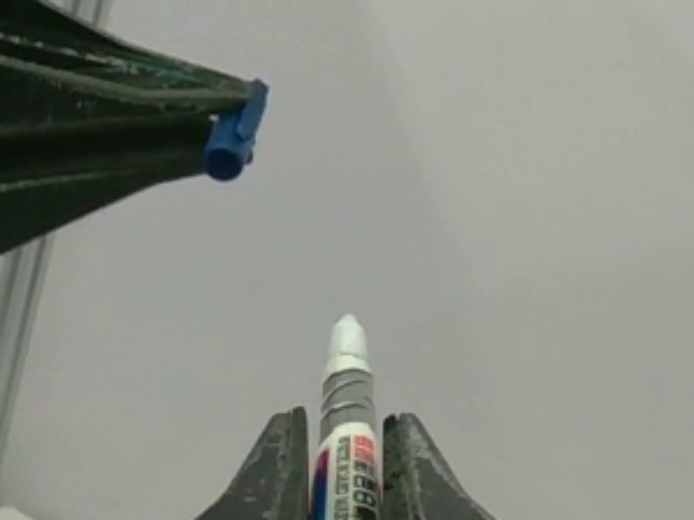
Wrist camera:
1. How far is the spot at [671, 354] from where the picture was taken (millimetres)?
739 millimetres
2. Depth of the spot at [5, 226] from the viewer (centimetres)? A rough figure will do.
27 centimetres
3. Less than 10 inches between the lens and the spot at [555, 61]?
Nope
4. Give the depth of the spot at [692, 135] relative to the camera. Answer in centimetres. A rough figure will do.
74 centimetres
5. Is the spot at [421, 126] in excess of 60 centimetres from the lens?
Yep
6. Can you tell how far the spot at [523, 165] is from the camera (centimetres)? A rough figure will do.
79 centimetres
